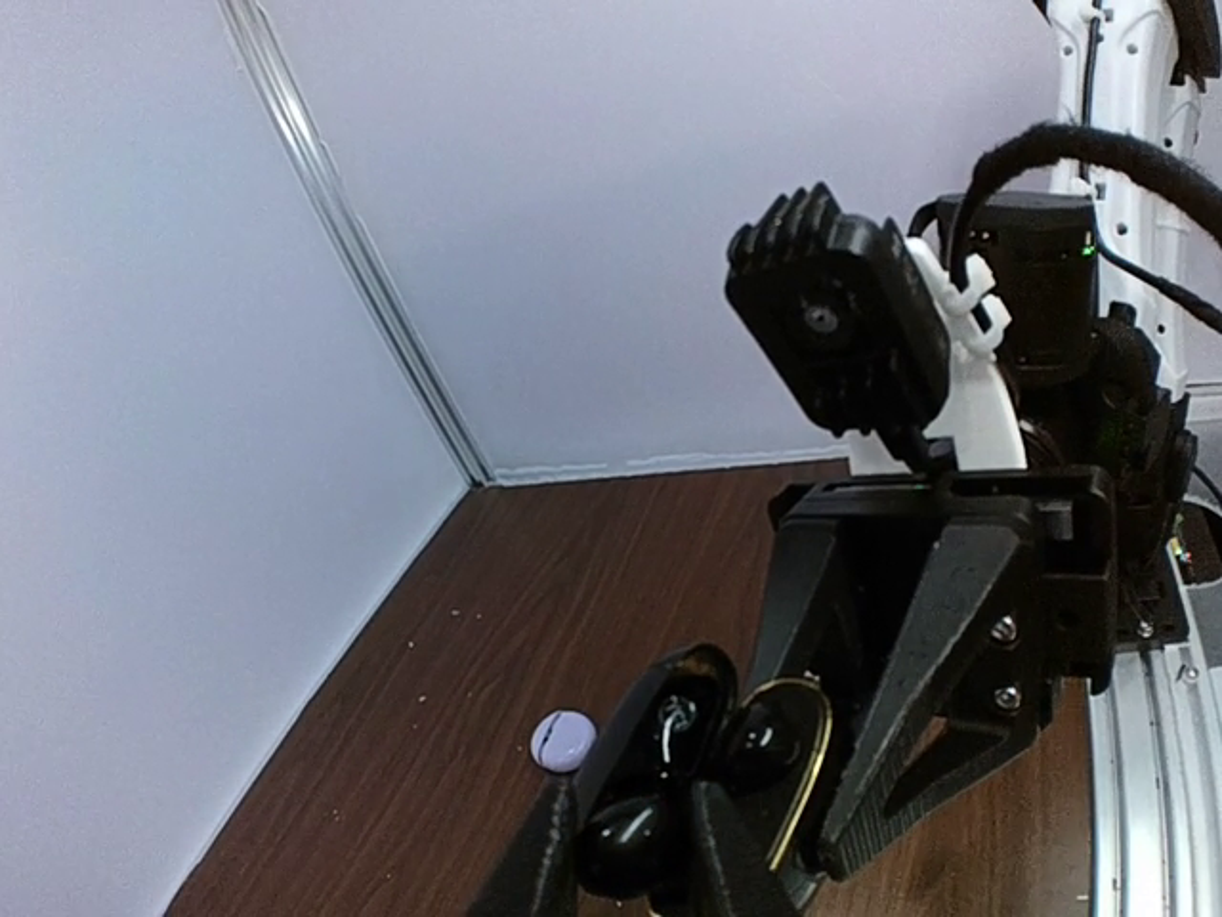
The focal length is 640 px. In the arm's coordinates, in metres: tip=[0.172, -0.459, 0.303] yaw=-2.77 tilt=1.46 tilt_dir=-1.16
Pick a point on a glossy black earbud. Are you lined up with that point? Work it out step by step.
Glossy black earbud: at (631, 828)
Going straight down, the gripper lands at: (634, 812)
Offset right in the picture: about 0.002 m
Offset up in the picture: about -0.006 m
Picture right, in the arm's axes = (cos(yaw), sin(yaw)) = (cos(-2.77), sin(-2.77)) = (-0.932, -0.363)
Picture up, in the arm's axes = (-sin(yaw), cos(yaw)) = (0.363, -0.932)
Move = offset right * picture right + offset up * picture up = 0.002 * (-0.932, -0.363) + (-0.006) * (0.363, -0.932) = (-0.004, 0.005) m
Goal = tip + move = (0.172, -0.459) + (-0.004, 0.005) = (0.168, -0.454) m
Distance to move = sqrt((-0.004)^2 + 0.005^2) = 0.006 m
Lined up (within 0.02 m)? 0.006 < 0.02, so yes
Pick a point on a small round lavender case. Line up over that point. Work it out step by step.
Small round lavender case: at (564, 738)
Going straight down, the gripper lands at: (634, 812)
Offset right in the picture: about -0.152 m
Offset up in the picture: about 0.230 m
Picture right, in the arm's axes = (cos(yaw), sin(yaw)) = (cos(-2.77), sin(-2.77)) = (-0.932, -0.363)
Picture up, in the arm's axes = (-sin(yaw), cos(yaw)) = (0.363, -0.932)
Move = offset right * picture right + offset up * picture up = -0.152 * (-0.932, -0.363) + 0.230 * (0.363, -0.932) = (0.225, -0.159) m
Goal = tip + move = (0.172, -0.459) + (0.225, -0.159) = (0.397, -0.618) m
Distance to move = sqrt(0.225^2 + (-0.159)^2) = 0.276 m
Lined up already (within 0.02 m)? 0.276 >= 0.02, so no
